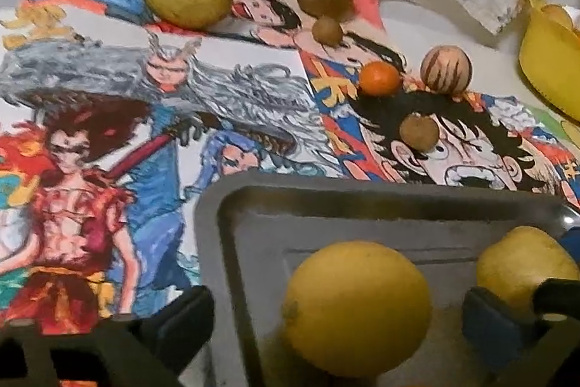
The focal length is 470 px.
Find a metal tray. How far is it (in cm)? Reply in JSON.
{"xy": [398, 212], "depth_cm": 28.5}
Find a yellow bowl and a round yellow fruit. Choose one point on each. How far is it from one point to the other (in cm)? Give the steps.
Yellow bowl: pixel (579, 75), depth ≈ 48.9 cm
Round yellow fruit: pixel (356, 309), depth ≈ 16.5 cm
Gap in the image plane ≈ 32.0 cm
Depth gap = 48.9 - 16.5 = 32.4 cm
Total distance = √(gap in the image plane² + depth gap²) = √(32.0² + 32.4²) = 45.5 cm
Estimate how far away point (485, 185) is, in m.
0.35
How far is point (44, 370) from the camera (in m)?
0.07
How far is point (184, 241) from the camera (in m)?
0.21
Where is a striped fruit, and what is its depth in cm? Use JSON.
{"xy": [447, 69], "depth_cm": 42.6}
